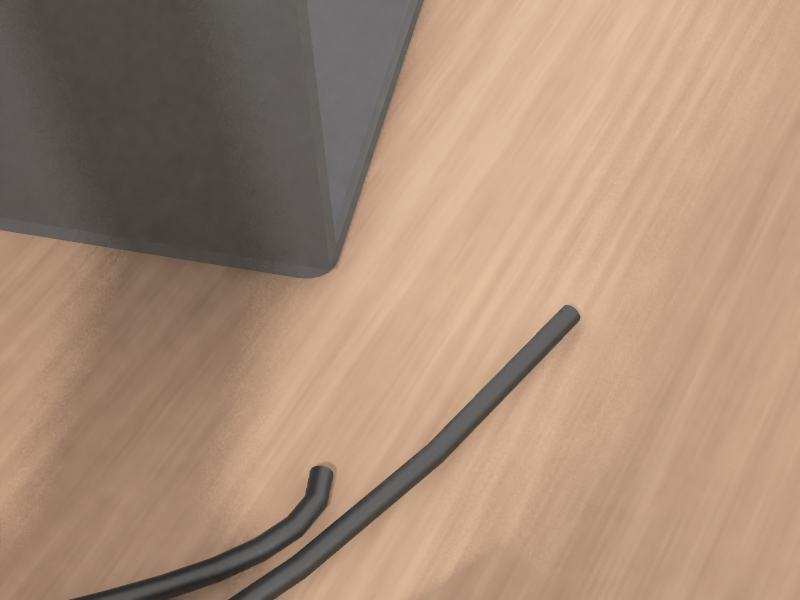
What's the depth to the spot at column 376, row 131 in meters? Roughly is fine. 0.56
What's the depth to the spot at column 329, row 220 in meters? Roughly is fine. 0.50
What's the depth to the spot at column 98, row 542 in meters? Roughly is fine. 0.46
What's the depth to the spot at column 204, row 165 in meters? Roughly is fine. 0.48
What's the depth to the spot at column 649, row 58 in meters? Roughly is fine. 0.60
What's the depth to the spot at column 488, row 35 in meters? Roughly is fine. 0.61
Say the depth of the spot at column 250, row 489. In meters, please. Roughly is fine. 0.47
